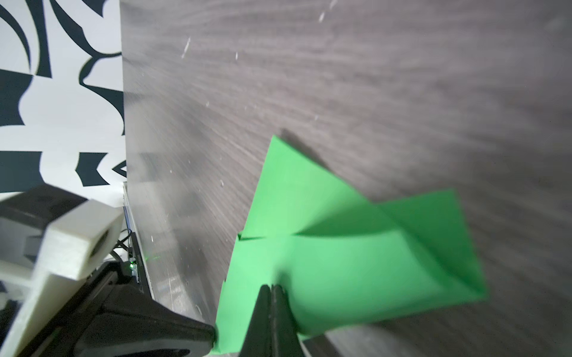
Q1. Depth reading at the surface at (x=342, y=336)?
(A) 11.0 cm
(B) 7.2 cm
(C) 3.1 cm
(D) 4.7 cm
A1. (B) 7.2 cm

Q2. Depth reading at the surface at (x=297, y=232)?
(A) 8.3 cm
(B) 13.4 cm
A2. (A) 8.3 cm

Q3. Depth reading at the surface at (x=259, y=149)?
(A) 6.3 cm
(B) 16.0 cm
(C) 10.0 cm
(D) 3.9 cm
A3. (C) 10.0 cm

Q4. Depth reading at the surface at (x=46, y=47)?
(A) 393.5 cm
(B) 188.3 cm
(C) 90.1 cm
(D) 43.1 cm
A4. (D) 43.1 cm

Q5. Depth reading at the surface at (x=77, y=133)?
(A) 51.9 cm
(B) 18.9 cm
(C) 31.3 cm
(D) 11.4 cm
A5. (A) 51.9 cm

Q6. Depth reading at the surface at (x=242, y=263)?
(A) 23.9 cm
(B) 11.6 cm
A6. (B) 11.6 cm

